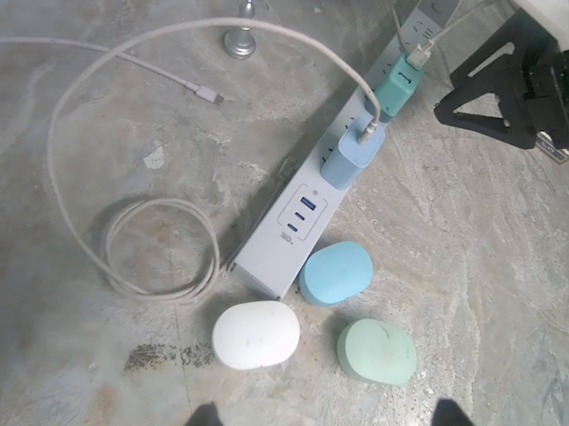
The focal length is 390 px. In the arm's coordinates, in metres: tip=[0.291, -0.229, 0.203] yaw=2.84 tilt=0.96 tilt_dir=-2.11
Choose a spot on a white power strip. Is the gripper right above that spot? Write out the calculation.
White power strip: pixel (277, 249)
Spot straight below the gripper: (233, 404)
Error right in the picture ≈ 0.018 m
Error up in the picture ≈ 0.094 m
Picture right, in the arm's axes = (cos(yaw), sin(yaw)) = (cos(2.84), sin(2.84)) = (-0.955, 0.297)
Picture up, in the arm's axes = (-sin(yaw), cos(yaw)) = (-0.297, -0.955)
Move = error right × picture right + error up × picture up = 0.018 × (-0.955, 0.297) + 0.094 × (-0.297, -0.955) = (-0.045, -0.084) m
Target = tip + move = (0.291, -0.229) + (-0.045, -0.084) = (0.246, -0.313) m
Distance to move = √((-0.045)² + (-0.084)²) = 0.095 m
Lined up (within 0.02 m)? 0.095 ≥ 0.02, so no
